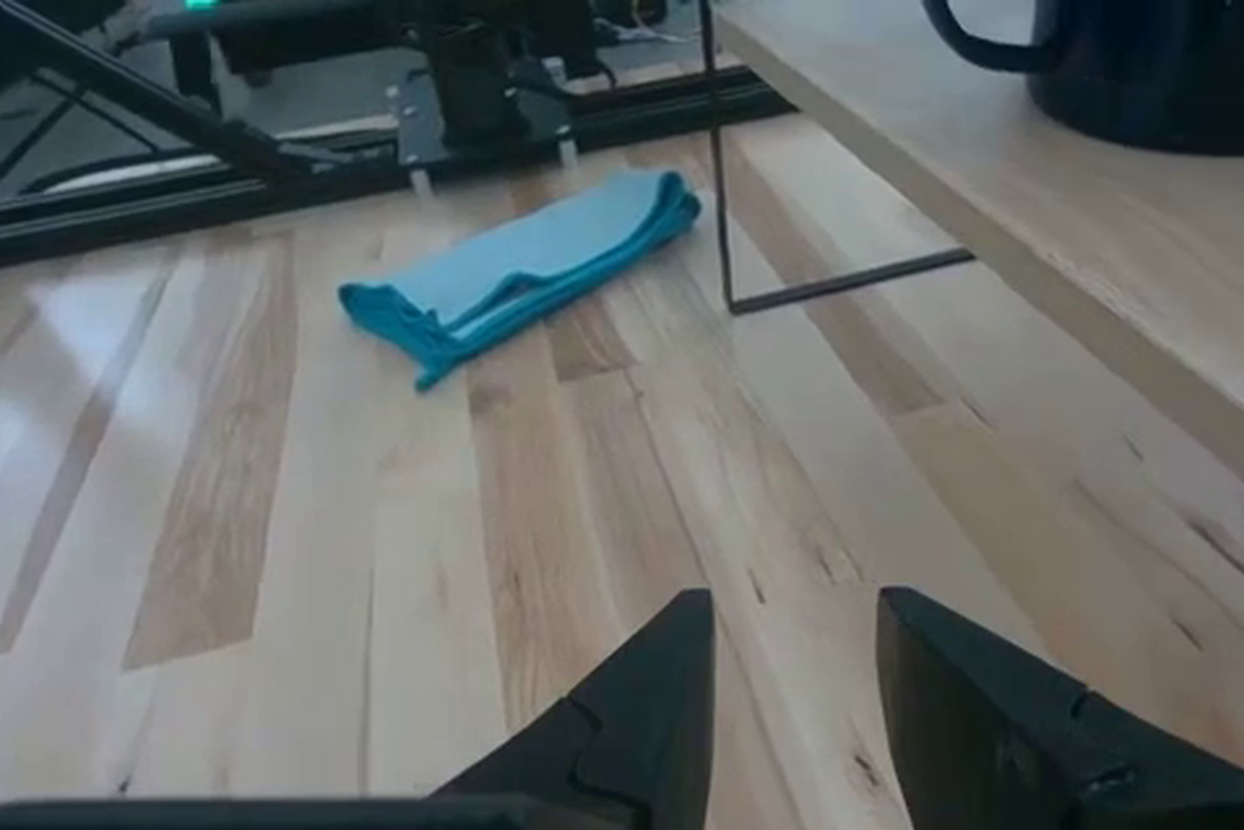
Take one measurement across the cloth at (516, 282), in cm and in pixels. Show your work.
Real size ≈ 19.6 cm
Opposite edges: (384, 337), (699, 207)
Size in pixels = sqrt((699 - 384)^2 + (337 - 207)^2) = 341 px
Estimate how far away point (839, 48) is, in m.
0.288
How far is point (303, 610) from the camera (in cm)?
31.4
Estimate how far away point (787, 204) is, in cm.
53.3
